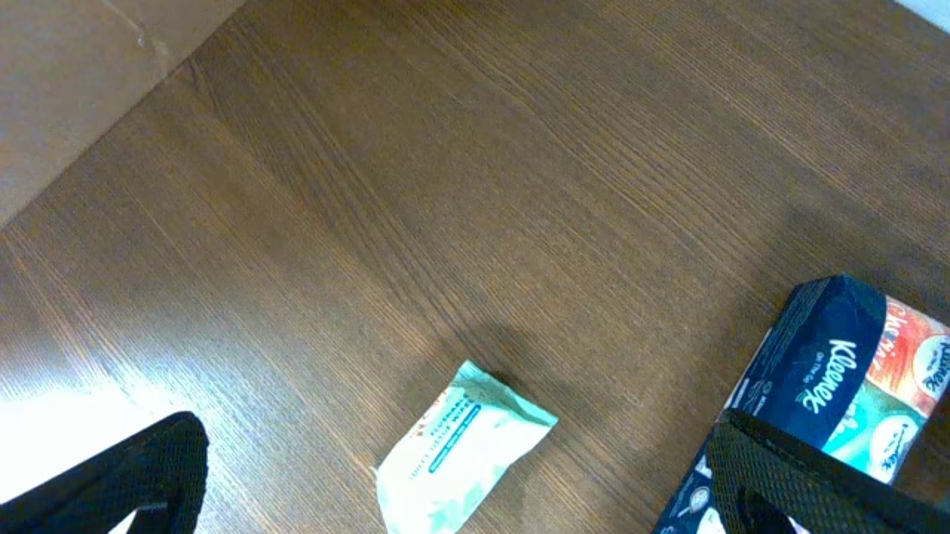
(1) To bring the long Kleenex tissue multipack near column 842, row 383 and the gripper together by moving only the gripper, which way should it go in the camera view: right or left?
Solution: right
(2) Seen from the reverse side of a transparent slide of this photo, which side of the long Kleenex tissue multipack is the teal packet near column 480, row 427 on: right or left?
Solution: right
